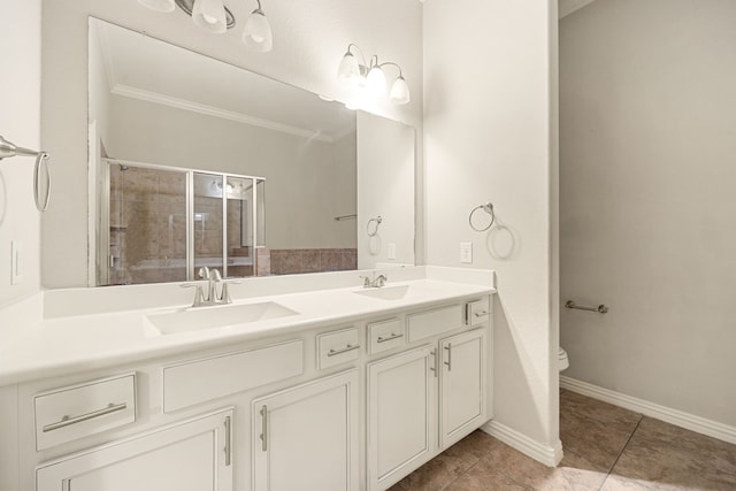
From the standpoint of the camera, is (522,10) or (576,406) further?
(576,406)

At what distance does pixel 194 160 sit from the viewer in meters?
1.40

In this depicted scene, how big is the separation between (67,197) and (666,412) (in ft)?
10.6

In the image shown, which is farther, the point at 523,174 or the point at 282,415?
the point at 523,174

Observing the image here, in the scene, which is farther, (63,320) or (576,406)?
(576,406)

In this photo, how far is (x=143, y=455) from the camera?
79 cm

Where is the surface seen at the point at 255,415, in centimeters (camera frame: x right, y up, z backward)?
(-34, -51, -96)

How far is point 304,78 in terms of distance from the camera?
170 centimetres

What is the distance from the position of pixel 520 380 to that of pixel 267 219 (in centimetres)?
159

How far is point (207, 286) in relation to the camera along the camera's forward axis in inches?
53.9

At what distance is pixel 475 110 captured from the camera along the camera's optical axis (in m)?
1.91

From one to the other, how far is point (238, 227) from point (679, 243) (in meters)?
2.52

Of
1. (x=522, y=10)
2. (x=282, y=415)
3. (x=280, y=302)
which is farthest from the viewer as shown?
(x=522, y=10)

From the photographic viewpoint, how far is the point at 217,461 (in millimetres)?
893

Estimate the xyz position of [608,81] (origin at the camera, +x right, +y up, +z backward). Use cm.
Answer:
(166, 113, -218)

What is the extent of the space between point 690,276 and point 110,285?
9.70 ft

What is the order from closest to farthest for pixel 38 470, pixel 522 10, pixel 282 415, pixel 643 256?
pixel 38 470
pixel 282 415
pixel 522 10
pixel 643 256

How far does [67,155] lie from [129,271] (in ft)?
1.50

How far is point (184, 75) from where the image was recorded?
1360mm

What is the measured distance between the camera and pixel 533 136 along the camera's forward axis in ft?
5.40

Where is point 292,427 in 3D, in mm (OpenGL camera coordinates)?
(-246, -592, -1032)

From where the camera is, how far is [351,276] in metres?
1.87

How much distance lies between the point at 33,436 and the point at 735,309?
2.91 metres
